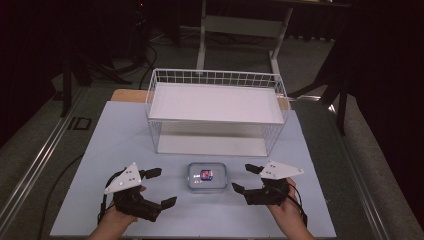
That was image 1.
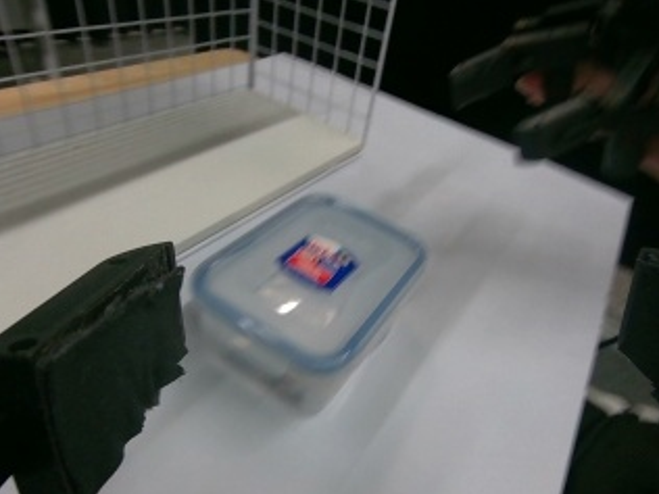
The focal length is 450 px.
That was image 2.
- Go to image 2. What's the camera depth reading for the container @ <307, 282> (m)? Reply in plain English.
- The camera sees the container @ <307, 282> at a depth of 0.236 m.
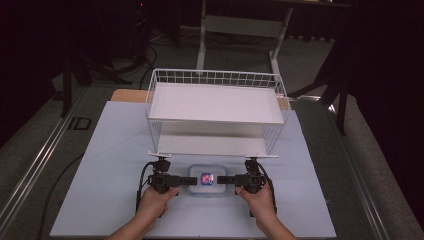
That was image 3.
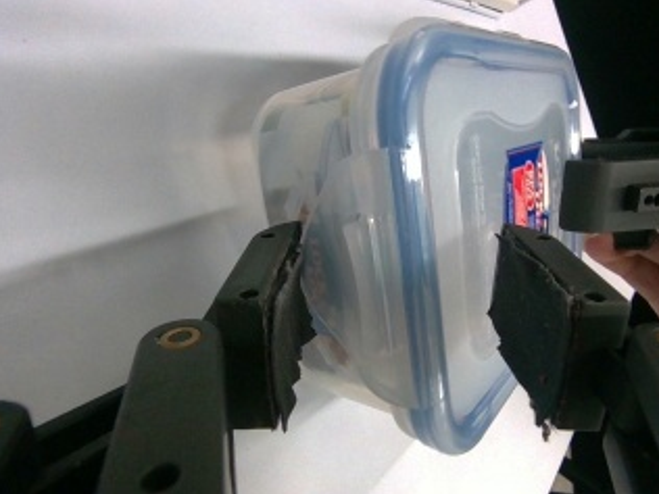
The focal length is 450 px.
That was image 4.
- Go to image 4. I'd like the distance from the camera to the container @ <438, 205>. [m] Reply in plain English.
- Along the camera's viewing axis, the container @ <438, 205> is 0.082 m out.
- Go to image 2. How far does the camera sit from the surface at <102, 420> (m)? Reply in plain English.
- The depth of the surface at <102, 420> is 0.068 m.
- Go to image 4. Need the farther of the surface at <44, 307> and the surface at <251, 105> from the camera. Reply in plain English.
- When the surface at <44, 307> and the surface at <251, 105> are compared by camera distance, the farther is the surface at <251, 105>.
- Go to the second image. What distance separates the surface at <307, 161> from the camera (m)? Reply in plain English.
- The surface at <307, 161> sits 0.408 m from the camera.
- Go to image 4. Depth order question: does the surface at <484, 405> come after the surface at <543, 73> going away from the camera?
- no
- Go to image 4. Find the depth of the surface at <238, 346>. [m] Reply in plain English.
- The surface at <238, 346> lies at roughly 0.073 m from the camera.
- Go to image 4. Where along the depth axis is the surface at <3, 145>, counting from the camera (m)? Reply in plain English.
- The distance from the camera to the surface at <3, 145> is 0.094 m.
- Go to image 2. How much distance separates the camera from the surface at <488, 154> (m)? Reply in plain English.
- The camera is separated from the surface at <488, 154> by 0.517 m.
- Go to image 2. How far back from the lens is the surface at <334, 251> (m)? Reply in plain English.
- The surface at <334, 251> appears at a camera distance of 0.259 m.
